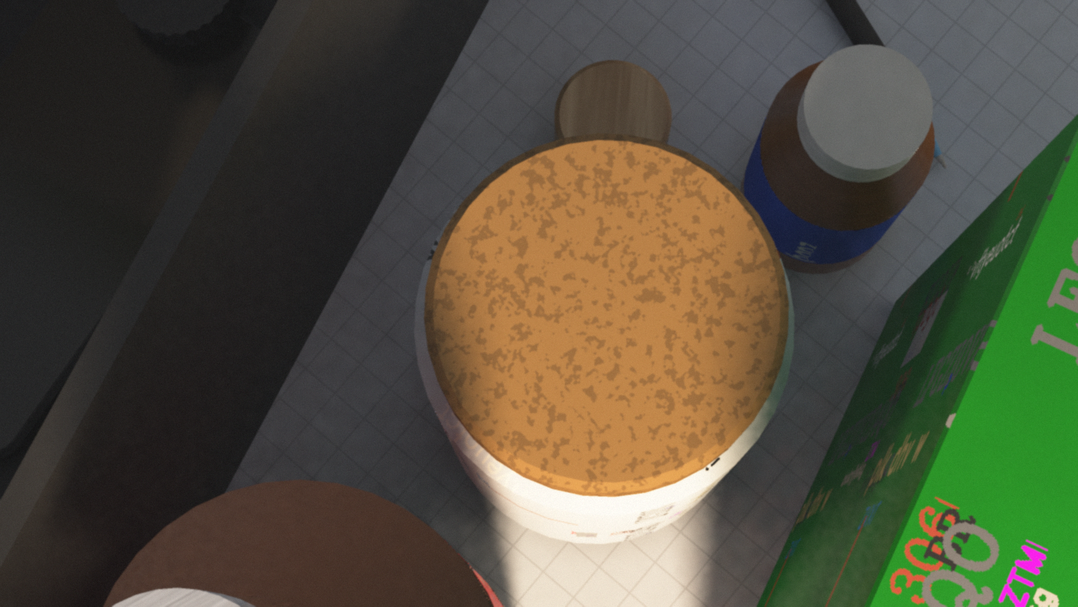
The jar at (603, 334) appears at a camera distance of 16 inches.
The bottle at (841, 156) appears at a camera distance of 18 inches.
Along the camera's viewing axis, pixel (985, 382) is 14 inches out.
The Euclidean distance from the bottle at (841, 156) to pixel (22, 581) measures 8 inches.
From the look of it, pixel (811, 108) is 18 inches from the camera.
